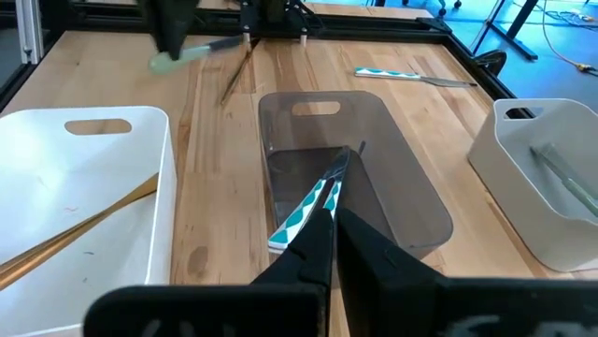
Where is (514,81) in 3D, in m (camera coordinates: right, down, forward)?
(1.696, -0.707, 2.432)

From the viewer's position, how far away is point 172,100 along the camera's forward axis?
1.389 feet

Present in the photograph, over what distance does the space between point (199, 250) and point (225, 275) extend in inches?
1.43

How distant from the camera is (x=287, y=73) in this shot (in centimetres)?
50.3

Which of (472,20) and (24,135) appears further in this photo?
(472,20)

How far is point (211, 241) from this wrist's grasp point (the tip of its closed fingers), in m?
0.216

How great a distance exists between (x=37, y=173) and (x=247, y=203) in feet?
0.672

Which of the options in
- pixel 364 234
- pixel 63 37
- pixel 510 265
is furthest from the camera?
pixel 63 37

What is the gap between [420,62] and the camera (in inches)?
22.92

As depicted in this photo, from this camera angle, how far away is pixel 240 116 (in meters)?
0.418

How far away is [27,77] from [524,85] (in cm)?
298.7

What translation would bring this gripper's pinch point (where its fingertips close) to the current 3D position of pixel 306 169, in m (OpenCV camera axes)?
(-0.009, -0.018, 0.259)

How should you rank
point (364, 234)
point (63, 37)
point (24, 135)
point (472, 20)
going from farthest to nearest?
point (472, 20)
point (63, 37)
point (24, 135)
point (364, 234)

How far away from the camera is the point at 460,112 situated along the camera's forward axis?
1.592 ft

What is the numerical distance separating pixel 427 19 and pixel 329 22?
0.791 ft

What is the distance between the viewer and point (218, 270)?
0.276m

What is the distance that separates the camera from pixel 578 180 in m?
0.391

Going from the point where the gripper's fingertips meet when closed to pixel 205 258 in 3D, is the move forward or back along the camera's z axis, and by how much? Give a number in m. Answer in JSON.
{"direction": "forward", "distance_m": 0.172}

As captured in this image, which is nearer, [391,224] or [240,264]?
[240,264]

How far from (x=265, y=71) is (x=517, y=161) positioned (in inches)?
15.69

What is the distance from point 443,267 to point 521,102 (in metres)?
0.241

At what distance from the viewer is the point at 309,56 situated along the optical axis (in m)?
0.549

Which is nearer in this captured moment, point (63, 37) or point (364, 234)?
point (364, 234)

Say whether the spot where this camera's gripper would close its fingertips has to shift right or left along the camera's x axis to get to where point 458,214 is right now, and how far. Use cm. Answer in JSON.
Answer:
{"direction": "right", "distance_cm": 16.8}

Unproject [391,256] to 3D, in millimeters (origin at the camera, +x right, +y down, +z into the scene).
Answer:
(20, 20, 68)

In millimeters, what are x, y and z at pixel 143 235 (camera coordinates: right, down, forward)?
(-154, 63, 287)

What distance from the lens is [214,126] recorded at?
1.311 ft
